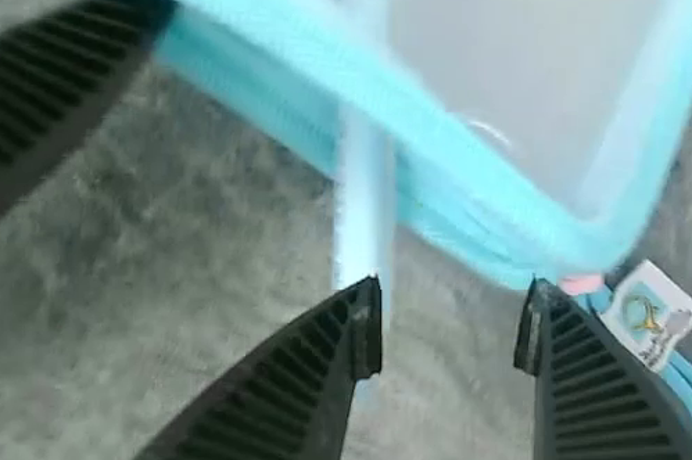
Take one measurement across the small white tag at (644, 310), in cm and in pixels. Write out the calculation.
True size ≈ 3.0 cm
Edge pixels: (619, 287), (677, 340)
Size in pixels = √((677 − 619)² + (340 − 287)²) = 79 px
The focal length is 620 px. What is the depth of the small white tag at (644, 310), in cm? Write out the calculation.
Distance from the camera = focal length × true size ÷ size in pixels = 620 × 3.0 ÷ 79 = 23.5 cm
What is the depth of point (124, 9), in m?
0.114
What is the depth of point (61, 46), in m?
0.104
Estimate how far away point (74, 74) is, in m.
0.102
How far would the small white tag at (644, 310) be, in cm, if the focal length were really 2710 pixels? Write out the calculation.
Distance from the camera = focal length × true size ÷ size in pixels = 2710 × 3.0 ÷ 79 = 102.9 cm
